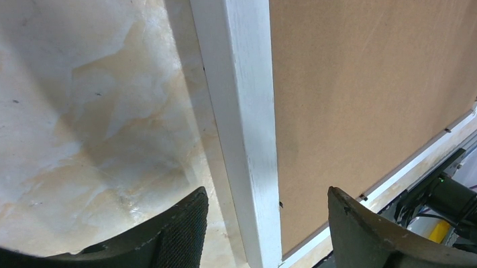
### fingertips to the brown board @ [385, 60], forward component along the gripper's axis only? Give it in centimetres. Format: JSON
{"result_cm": 8.2}

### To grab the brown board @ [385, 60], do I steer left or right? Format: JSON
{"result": "right"}

